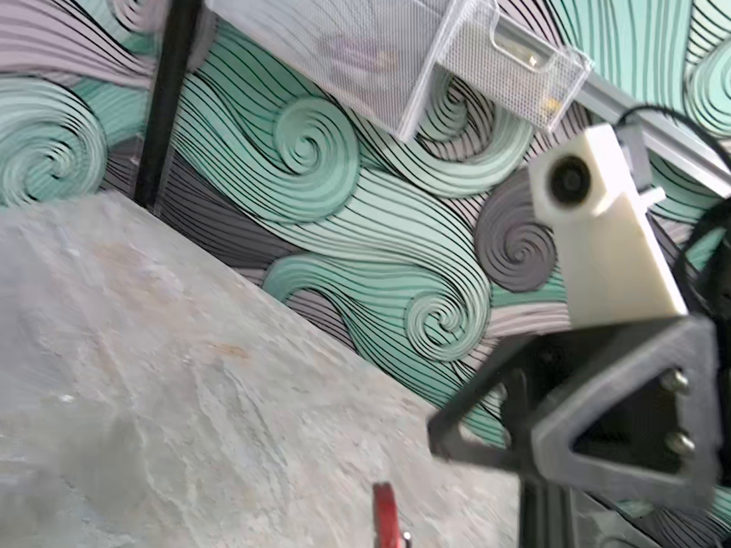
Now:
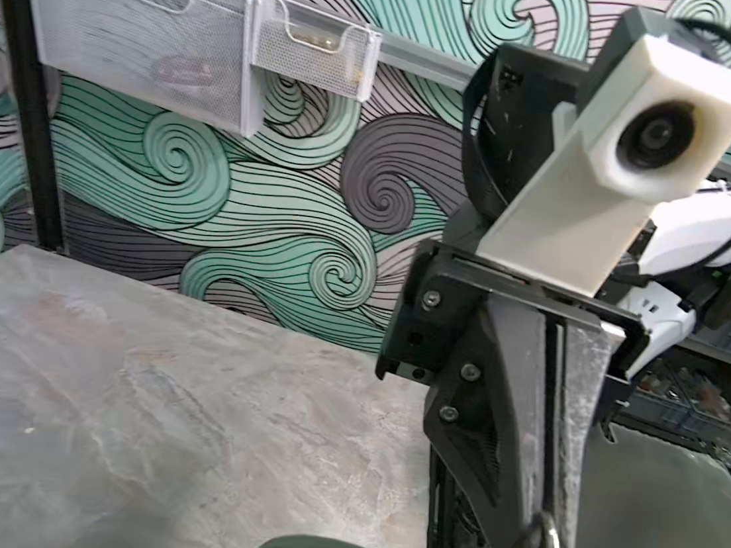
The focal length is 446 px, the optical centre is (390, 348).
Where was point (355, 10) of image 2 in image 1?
[557, 37]
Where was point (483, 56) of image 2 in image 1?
[691, 126]
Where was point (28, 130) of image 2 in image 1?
[162, 79]
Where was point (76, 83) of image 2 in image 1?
[228, 42]
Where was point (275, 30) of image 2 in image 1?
[477, 30]
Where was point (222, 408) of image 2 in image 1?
[289, 437]
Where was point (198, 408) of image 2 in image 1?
[263, 428]
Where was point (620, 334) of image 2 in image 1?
moved
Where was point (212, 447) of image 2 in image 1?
[270, 483]
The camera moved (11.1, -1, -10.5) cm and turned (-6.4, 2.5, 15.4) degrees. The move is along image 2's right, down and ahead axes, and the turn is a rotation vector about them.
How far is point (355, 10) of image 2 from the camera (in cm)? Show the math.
Match in image 1: (557, 37)
Lens distortion: small, but non-square pixels can throw off triangulation
Depth by eye ≈ 57.0 cm
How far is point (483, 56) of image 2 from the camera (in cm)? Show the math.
Match in image 1: (691, 126)
Lens distortion: small, but non-square pixels can throw off triangulation
Depth by eye ≈ 57.8 cm
